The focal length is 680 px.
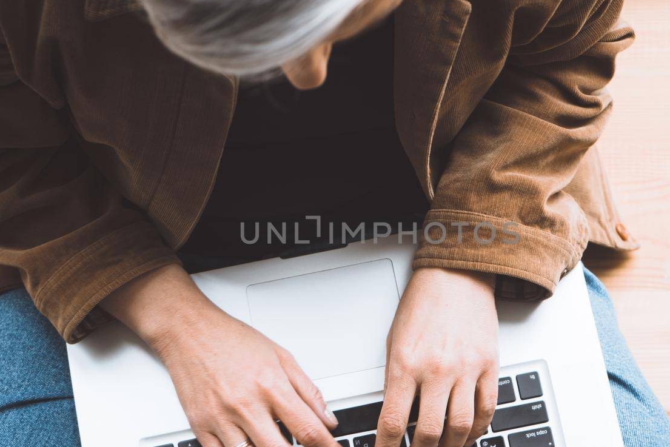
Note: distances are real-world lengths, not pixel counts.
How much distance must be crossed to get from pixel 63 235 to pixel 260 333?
0.67ft

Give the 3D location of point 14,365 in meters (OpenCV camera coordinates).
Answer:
(-0.32, 0.14, 0.71)

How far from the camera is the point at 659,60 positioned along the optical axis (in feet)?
3.08

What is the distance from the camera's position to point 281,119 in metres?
0.64

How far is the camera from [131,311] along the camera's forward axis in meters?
0.63

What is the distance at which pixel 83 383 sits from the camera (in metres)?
0.63

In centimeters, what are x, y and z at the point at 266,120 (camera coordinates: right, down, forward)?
(-6, -10, 64)

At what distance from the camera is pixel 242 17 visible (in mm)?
303

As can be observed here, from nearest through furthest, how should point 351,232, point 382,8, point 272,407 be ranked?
point 382,8, point 272,407, point 351,232

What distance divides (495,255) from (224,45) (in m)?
0.37

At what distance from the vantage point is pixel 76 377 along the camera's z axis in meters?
0.63

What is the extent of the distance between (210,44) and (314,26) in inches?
2.0

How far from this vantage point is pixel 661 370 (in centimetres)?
84

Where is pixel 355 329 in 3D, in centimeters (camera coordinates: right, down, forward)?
(2, 10, 64)

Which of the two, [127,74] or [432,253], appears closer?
[127,74]

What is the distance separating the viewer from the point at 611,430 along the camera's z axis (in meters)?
0.59

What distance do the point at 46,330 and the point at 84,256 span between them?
0.14m

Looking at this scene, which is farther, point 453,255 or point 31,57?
point 453,255

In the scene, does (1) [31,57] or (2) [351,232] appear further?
(2) [351,232]

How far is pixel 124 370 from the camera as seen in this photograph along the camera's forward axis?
637 millimetres

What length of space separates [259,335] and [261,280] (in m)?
0.05

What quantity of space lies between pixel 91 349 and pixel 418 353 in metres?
0.30

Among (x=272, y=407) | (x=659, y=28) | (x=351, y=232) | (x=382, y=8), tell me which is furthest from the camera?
(x=659, y=28)
